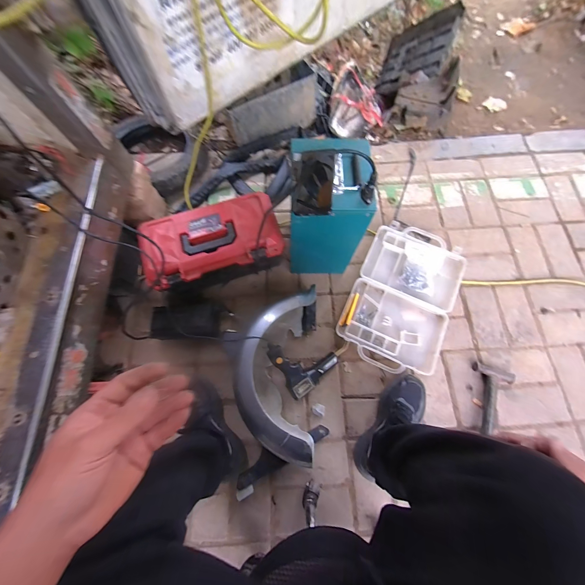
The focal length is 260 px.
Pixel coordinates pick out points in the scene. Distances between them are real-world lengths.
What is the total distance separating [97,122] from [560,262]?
1311 millimetres

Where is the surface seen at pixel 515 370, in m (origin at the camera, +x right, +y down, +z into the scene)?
(0.614, 0.214, 0.707)

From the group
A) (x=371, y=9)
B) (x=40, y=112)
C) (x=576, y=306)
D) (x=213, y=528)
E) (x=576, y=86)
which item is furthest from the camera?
(x=576, y=86)

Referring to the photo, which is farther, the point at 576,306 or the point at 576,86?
the point at 576,86

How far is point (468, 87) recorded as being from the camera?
3.578 feet

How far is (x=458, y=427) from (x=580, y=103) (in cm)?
134.8

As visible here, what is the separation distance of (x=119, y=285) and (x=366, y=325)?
28.90 inches

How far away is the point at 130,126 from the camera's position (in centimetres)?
95.0

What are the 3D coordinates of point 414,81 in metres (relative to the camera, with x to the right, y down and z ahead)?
(0.421, -0.728, 0.888)

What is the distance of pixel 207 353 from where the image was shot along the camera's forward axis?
0.756m

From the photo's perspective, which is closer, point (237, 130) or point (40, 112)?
point (40, 112)

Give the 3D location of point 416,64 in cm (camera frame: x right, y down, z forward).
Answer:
(44.3, -81.5, 91.8)

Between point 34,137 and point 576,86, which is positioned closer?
point 34,137

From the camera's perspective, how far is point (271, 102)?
0.834 m

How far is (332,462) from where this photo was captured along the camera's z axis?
0.660m

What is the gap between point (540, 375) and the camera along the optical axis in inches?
27.80

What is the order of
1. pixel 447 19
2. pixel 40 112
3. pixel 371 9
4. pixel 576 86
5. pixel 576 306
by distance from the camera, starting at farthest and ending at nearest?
1. pixel 576 86
2. pixel 447 19
3. pixel 576 306
4. pixel 371 9
5. pixel 40 112

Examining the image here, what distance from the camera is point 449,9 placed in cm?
82.8

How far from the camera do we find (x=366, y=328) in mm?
739

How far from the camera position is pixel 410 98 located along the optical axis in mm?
1072

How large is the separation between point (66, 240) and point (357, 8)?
34.33 inches

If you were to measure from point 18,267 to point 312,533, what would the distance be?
2.433 feet

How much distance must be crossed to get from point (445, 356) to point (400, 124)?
34.81 inches
